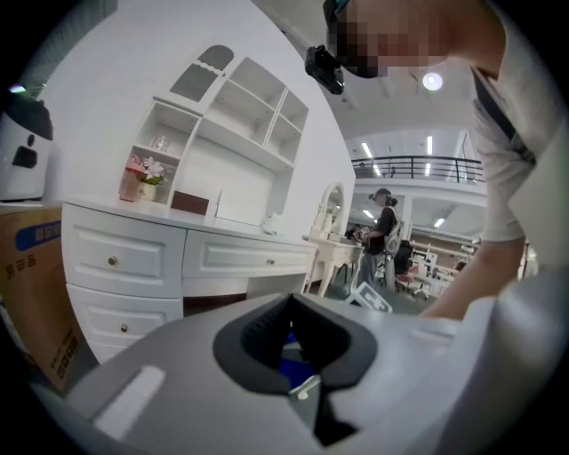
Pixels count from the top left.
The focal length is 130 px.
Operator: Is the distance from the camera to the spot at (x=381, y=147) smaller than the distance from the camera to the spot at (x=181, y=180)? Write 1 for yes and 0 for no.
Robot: 0
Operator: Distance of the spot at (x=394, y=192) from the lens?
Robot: Roughly 330cm.
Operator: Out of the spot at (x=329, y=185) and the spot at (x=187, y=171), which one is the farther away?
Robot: The spot at (x=329, y=185).
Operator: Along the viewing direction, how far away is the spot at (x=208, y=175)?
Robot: Roughly 81cm.
